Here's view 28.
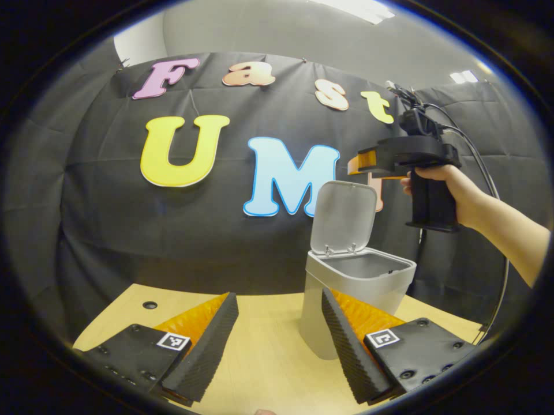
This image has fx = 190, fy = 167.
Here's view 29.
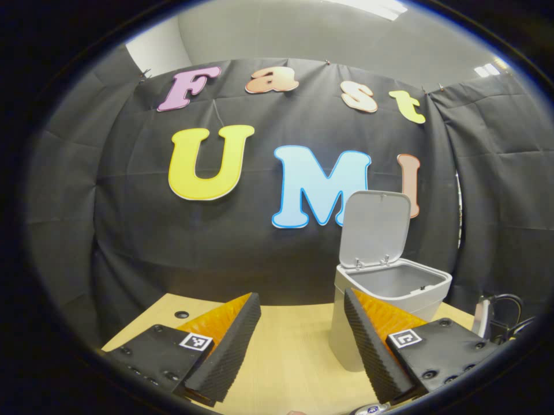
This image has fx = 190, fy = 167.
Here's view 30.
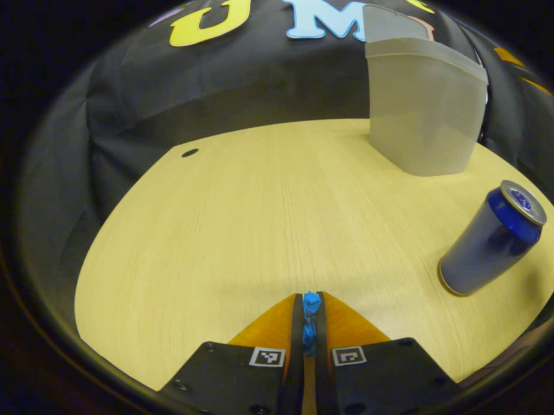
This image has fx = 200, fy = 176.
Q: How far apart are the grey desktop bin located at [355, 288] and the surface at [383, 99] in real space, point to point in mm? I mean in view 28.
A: 1367
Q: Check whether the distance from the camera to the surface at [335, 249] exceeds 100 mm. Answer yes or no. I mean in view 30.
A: Yes.
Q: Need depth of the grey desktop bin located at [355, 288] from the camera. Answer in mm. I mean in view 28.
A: 275
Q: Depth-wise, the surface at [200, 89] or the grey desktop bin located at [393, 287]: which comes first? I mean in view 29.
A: grey desktop bin located at [393, 287]
